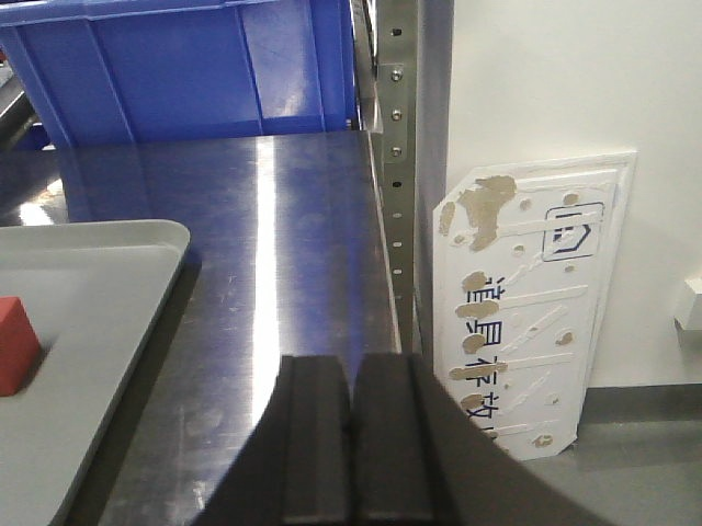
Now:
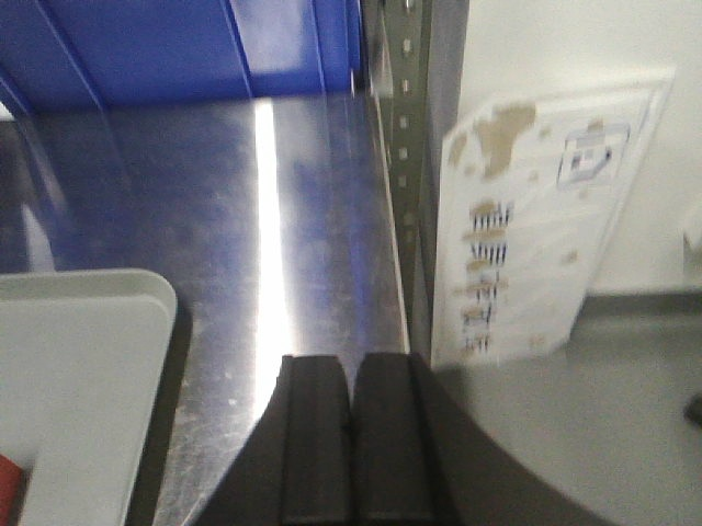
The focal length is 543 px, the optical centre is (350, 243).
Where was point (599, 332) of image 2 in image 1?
[606, 432]
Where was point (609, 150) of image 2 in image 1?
[587, 225]
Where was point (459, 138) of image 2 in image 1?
[447, 207]
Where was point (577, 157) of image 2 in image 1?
[558, 229]
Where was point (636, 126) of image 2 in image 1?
[609, 203]
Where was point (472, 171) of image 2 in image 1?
[461, 240]
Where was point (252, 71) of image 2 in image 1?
[264, 113]
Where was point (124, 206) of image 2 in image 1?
[145, 196]
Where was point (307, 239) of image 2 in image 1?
[304, 213]
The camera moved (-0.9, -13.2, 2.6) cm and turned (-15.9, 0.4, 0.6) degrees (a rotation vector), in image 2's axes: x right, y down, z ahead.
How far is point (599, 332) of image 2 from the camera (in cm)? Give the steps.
Match in image 1: (606, 432)
Lens distortion: small
Corrected for the turn = (606, 432) rotated by (15.9, -0.4, -0.6) degrees = (589, 271)
Disparity in y = 271 - 332 = -61 px
Pixels from centre = 271 - 243 = 28 px
Depth = (focal length × move down - pixels from centre × move ahead) / disparity = (543 × (-13.2) - 28 × 2.6) / (-61) = (-7167.6 - 72.8) / (-61) = -7240.4 / (-61) = 118.7 cm
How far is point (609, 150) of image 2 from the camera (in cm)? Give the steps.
Match in image 1: (587, 225)
Lens distortion: small
Corrected for the turn = (587, 225) rotated by (15.9, -0.4, -0.6) degrees = (593, 66)
Disparity in y = 66 - 150 = -84 px
Pixels from centre = 66 - 243 = -177 px
Depth = (focal length × move down - pixels from centre × move ahead) / disparity = (543 × (-13.2) - (-177) × 2.6) / (-84) = (-7167.6 - (-460.2)) / (-84) = -6707.4 / (-84) = 79.8 cm
